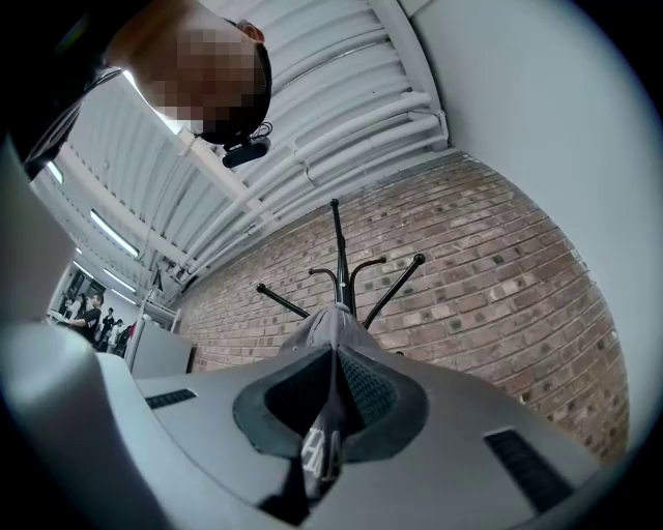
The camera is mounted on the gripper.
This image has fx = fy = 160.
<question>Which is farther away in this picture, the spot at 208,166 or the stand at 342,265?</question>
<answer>spot at 208,166</answer>
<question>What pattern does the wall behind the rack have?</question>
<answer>The wall has a brick pattern in reddish-brown tones with pale joints.</answer>
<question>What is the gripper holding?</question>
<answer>The gripper is holding a piece of grey fabric that looks like a cap.</answer>
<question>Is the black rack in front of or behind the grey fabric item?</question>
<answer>Behind</answer>
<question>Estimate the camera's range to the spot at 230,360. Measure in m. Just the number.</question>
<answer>0.811</answer>
